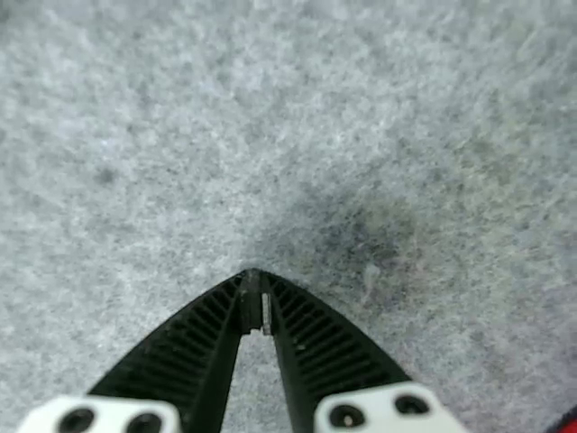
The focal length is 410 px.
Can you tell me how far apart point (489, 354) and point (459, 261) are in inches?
1.51

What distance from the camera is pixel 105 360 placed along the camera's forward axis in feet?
0.451

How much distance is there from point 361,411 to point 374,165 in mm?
60

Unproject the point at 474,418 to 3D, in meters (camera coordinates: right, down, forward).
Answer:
(0.070, 0.073, 0.146)

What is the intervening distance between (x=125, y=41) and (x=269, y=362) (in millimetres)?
104

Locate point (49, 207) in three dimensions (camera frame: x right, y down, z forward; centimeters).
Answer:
(-6.2, -0.1, 11.2)

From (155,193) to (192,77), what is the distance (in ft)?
0.106

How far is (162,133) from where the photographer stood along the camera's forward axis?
10.4 centimetres

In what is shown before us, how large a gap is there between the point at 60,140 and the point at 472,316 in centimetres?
12.8

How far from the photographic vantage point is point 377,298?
0.411 feet

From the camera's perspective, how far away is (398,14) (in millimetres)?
93

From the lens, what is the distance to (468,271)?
0.398 ft

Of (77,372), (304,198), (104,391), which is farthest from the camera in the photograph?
(77,372)

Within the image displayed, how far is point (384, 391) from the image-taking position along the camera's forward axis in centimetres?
7.6

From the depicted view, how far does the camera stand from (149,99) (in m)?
0.101

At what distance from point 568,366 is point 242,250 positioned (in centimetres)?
11.6

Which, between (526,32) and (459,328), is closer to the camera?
(526,32)

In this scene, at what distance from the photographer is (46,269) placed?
12.1 cm

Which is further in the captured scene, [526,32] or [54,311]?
[54,311]

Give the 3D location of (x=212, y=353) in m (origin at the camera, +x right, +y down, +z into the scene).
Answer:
(-0.014, 0.031, 0.091)

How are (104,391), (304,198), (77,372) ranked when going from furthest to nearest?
(77,372), (304,198), (104,391)

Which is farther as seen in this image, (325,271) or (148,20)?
(325,271)

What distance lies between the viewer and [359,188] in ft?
0.361
